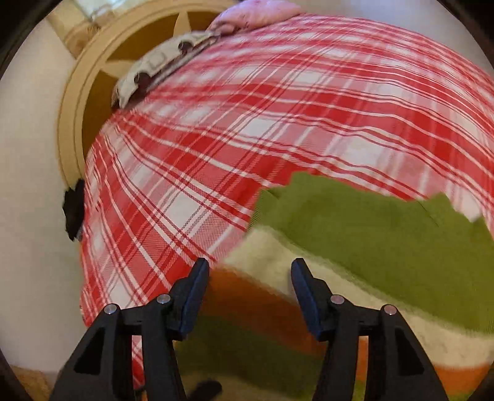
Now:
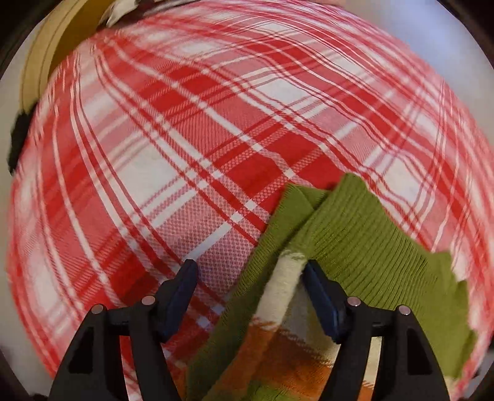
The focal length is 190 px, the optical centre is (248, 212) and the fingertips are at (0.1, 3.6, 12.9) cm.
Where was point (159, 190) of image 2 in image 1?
[191, 217]
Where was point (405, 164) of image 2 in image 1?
[364, 137]
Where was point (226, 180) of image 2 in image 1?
[227, 199]
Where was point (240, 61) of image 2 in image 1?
[225, 116]
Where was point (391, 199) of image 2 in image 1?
[352, 170]
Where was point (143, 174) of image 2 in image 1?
[180, 210]
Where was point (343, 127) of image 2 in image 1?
[302, 134]
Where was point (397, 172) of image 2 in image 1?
[356, 147]
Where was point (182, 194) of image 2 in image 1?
[203, 215]
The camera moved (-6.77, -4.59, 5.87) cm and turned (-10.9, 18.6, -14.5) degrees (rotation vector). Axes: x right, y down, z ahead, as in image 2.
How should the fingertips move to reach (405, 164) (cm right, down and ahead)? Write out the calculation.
Same point in image 1: (364, 137)
Lens distortion: too large to triangulate
Depth ~ 14.7 cm
Right of the camera ~ 16.8 cm
Down from the camera ~ -5.2 cm
Offset = (right, down, depth) - fingertips = (16.8, -5.2, 14.7) - (0.1, 3.6, 12.9) = (16.7, -8.8, 1.8) cm
Would the fingertips close on that exact spot? no
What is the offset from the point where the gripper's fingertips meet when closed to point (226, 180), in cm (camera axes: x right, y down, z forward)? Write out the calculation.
Same point in image 1: (227, 199)
Lens distortion: small
Without the rotation = (227, 199) rotated by (10.9, -18.6, 14.5) degrees = (168, 145)
Disparity in x = 168 - 226 = -58 px
Pixels from centre = 168 - 248 = -80 px
Depth = (focal length * move right - pixels from centre * move ahead) / disparity = (190 * (-6.77) - (-80) * 5.87) / (-58) = (-1286.3 - (-469.6)) / (-58) = -816.7 / (-58) = 14.1 cm
Right of the camera = (x - centre x) * depth / focal length = (226 - 248) * 14.1 / 190 = -1.6 cm
Down from the camera = (y - centre y) * depth / focal length = (180 - 212) * 14.1 / 190 = -2.4 cm
Offset = (right, down, depth) - fingertips = (-1.6, -2.4, 14.1) - (0.1, 3.6, 12.9) = (-1.7, -6.0, 1.2) cm
Would the fingertips close on that exact spot? no
